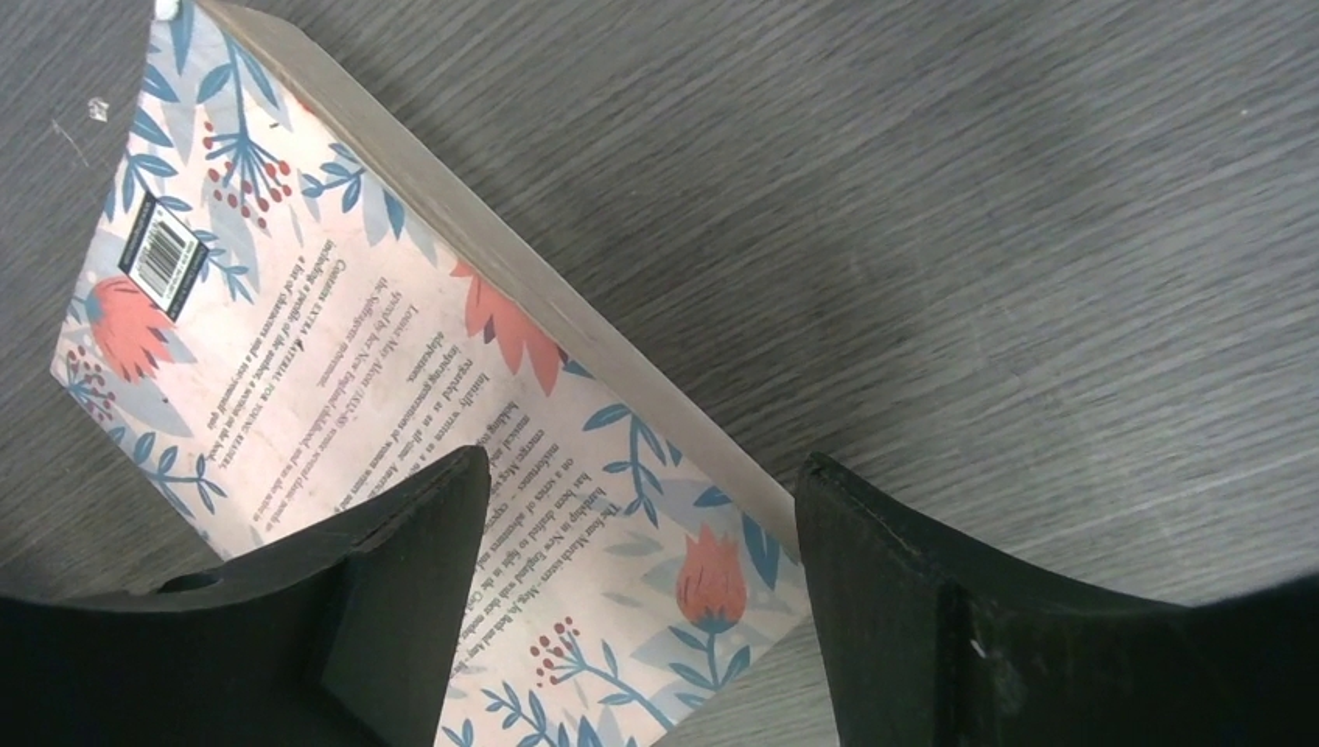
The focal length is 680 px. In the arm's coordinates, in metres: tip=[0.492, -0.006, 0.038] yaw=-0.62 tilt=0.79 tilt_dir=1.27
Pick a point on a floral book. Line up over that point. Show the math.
Floral book: pixel (322, 330)
Where the gripper would land: (637, 464)
Error right in the image ≈ -0.076 m
Error up in the image ≈ 0.029 m
Image right, in the arm's axes = (cos(yaw), sin(yaw)) = (cos(-0.62), sin(-0.62)) = (0.814, -0.581)
Image up, in the arm's axes = (-sin(yaw), cos(yaw)) = (0.581, 0.814)
Move = error right * image right + error up * image up = -0.076 * (0.814, -0.581) + 0.029 * (0.581, 0.814) = (-0.045, 0.068) m
Target = tip + move = (0.492, -0.006) + (-0.045, 0.068) = (0.447, 0.062) m
Distance to move = sqrt((-0.045)^2 + 0.068^2) = 0.082 m
Lined up before moving (within 0.02 m)? 0.082 >= 0.02, so no
